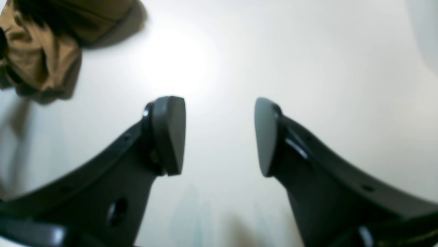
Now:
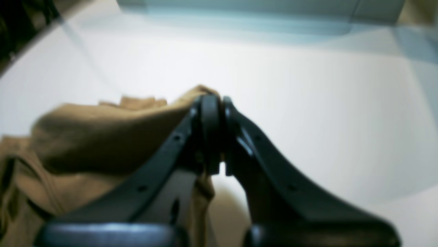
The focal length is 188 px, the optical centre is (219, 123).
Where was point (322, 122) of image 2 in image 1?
out of view
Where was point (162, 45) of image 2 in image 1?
out of view
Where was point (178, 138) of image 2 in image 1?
on the gripper
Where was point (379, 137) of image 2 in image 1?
out of view
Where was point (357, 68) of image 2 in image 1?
out of view
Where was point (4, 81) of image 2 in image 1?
out of view
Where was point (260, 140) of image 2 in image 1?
on the gripper
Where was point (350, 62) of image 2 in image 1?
out of view
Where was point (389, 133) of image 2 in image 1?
out of view
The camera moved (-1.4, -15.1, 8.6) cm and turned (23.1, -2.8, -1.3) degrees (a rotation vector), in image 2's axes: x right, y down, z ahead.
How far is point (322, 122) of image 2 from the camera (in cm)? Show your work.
Match in image 1: out of view, so can't triangulate
Depth by eye: about 27.2 cm
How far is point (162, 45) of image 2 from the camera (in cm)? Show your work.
Match in image 1: out of view, so can't triangulate
Depth by eye: about 42.2 cm
